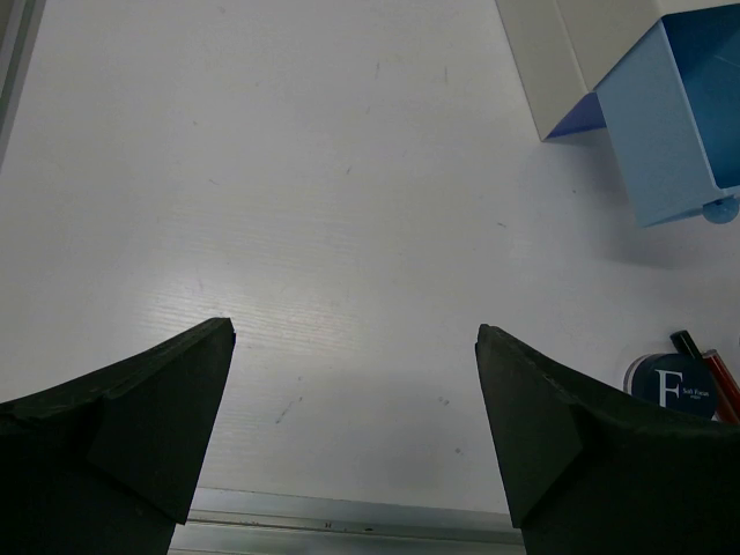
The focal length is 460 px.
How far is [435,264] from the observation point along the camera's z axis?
1.270 ft

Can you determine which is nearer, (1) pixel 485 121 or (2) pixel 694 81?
(2) pixel 694 81

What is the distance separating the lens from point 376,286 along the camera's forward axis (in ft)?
1.247

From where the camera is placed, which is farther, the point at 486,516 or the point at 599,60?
the point at 486,516

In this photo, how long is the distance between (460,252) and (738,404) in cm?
26.3

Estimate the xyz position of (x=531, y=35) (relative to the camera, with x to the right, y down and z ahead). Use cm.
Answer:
(14.1, -21.5, 39.3)

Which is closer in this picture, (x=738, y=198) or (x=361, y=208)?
(x=738, y=198)

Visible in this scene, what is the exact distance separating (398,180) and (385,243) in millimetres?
58

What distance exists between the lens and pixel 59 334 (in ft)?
1.165

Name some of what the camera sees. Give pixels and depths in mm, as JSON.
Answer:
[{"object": "round dark-blue compact", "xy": [674, 389], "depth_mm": 356}]

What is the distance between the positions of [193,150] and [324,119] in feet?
0.383

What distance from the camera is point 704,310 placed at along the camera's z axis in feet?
1.301

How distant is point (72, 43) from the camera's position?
1.313 feet

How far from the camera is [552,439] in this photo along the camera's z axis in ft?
0.286

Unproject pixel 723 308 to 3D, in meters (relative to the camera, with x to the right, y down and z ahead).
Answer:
(0.313, 0.023, 0.398)

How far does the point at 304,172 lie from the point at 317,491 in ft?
0.856

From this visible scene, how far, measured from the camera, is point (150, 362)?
0.103 m

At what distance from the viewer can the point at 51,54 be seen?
39.7 cm
